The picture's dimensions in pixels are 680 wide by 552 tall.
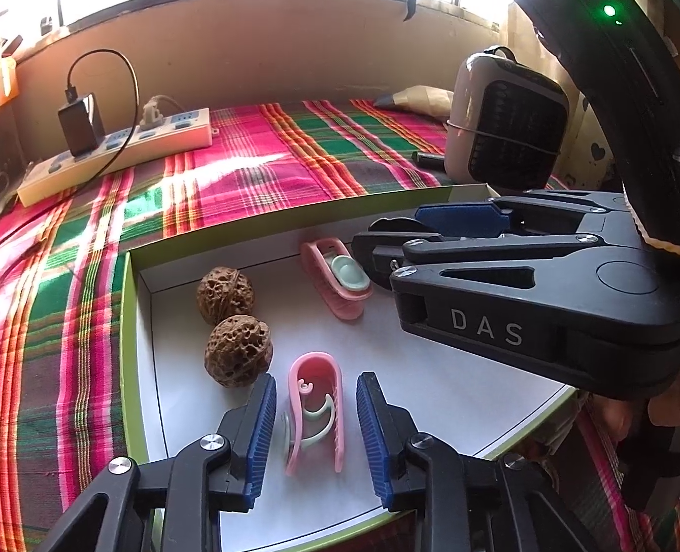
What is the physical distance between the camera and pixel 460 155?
9.62 inches

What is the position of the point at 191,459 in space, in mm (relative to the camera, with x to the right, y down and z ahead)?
(-38, 47, 64)

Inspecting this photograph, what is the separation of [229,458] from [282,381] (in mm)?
62

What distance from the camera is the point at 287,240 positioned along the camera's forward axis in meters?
0.173

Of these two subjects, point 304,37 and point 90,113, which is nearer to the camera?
point 90,113

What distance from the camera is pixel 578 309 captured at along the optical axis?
47 millimetres

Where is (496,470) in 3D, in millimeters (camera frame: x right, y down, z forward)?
(44, 51, 65)

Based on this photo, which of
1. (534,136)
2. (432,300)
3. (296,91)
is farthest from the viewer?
(296,91)

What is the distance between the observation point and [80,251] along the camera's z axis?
176mm

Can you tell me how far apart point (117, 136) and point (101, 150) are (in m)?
0.038

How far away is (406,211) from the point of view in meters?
0.194

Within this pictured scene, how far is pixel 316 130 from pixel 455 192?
20.6cm

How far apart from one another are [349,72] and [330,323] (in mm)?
482

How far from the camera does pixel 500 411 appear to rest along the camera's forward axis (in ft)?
0.426

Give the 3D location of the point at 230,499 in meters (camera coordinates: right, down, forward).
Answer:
(-0.026, 0.054, 0.059)

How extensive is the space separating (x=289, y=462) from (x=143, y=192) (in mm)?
246

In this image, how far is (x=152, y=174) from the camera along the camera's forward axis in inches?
9.75

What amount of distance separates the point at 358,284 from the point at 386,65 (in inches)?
19.84

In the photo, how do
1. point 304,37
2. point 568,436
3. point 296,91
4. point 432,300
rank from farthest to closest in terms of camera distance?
point 296,91 → point 304,37 → point 568,436 → point 432,300

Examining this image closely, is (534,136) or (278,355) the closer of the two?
(278,355)

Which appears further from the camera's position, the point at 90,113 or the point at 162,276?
the point at 90,113

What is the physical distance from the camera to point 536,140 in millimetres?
220

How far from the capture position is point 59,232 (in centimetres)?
18.9
